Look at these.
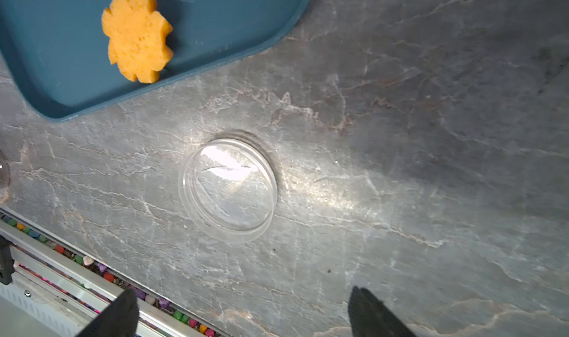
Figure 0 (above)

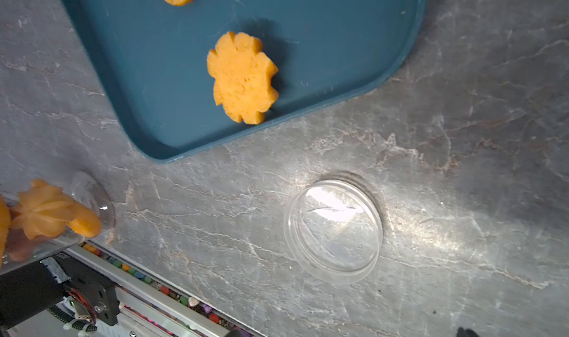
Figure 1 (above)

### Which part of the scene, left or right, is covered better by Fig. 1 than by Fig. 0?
left

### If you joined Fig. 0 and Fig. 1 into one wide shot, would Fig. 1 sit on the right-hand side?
no

